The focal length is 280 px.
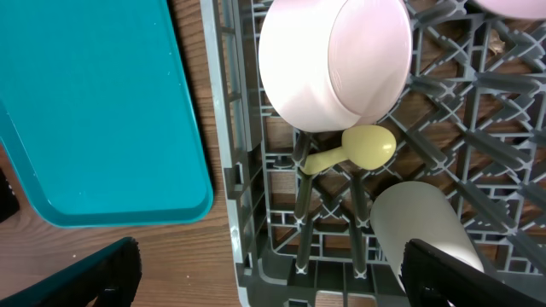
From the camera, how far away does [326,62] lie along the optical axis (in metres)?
0.163

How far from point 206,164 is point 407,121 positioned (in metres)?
0.225

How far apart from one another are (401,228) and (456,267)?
0.166 metres

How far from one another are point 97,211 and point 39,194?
0.313ft

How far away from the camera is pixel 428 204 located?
23.3 cm

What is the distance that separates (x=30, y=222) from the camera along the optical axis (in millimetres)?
457

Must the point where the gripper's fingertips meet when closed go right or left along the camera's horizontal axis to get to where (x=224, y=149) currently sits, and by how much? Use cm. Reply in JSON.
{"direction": "left", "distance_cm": 3.6}

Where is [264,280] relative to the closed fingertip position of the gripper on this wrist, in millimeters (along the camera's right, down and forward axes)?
(-7, 108, 214)

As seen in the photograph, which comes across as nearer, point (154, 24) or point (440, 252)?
point (440, 252)

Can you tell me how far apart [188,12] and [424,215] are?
29.7 centimetres

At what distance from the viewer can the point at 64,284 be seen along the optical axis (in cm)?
6.2

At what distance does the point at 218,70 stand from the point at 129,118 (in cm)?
20.2

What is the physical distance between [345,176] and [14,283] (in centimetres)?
64.8

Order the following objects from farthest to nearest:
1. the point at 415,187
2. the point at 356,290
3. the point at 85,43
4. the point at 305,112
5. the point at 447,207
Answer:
the point at 85,43 → the point at 356,290 → the point at 415,187 → the point at 447,207 → the point at 305,112

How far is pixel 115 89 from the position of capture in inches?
13.25

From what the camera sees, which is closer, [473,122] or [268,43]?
[268,43]

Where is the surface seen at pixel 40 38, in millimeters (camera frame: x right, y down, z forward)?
(-283, -140, 337)

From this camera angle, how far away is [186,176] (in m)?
0.356

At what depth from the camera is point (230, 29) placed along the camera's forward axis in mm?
218

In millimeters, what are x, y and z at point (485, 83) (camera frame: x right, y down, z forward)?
(183, -59, 233)

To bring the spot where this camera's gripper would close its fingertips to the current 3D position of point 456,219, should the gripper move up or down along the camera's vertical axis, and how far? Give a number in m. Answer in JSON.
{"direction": "down", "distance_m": 0.021}

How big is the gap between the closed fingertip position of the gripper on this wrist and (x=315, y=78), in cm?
11.0

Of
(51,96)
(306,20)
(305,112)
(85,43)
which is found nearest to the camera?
(306,20)

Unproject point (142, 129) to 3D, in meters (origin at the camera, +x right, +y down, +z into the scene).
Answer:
(-0.162, -0.029, 0.347)

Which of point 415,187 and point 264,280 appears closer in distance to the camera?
point 415,187

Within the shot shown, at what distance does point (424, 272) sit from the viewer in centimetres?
8.2

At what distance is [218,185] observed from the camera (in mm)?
354
